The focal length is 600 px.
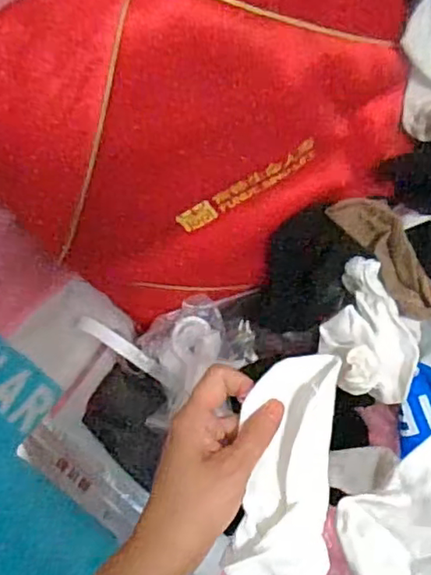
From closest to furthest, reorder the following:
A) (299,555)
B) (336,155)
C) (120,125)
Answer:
(299,555), (120,125), (336,155)

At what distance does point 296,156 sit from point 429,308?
0.567 feet

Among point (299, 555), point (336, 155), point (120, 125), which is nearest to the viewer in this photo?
point (299, 555)

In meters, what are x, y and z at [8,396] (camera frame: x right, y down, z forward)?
(-0.164, 0.091, 0.505)

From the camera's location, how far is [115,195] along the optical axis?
1.509ft

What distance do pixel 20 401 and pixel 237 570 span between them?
25.6 centimetres

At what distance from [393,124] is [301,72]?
107 mm

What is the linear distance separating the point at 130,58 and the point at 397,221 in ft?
0.788

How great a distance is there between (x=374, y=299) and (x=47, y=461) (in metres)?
0.309

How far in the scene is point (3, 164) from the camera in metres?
0.449

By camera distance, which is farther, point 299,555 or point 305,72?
point 305,72

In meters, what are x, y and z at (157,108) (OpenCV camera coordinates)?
(-0.034, -0.113, 0.430)

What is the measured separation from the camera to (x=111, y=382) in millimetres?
559

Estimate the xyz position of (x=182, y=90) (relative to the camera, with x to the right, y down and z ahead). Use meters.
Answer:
(-0.018, -0.124, 0.428)

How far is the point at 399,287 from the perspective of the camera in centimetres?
52.4

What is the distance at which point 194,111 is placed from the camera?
1.447 feet

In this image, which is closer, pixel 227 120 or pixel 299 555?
pixel 299 555

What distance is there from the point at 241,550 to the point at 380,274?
0.284m

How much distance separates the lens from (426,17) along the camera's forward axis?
454 millimetres

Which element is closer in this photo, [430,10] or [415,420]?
[430,10]

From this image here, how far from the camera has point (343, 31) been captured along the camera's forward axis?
439 millimetres

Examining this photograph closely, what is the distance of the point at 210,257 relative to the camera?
0.545 metres

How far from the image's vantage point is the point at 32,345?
54.0 centimetres
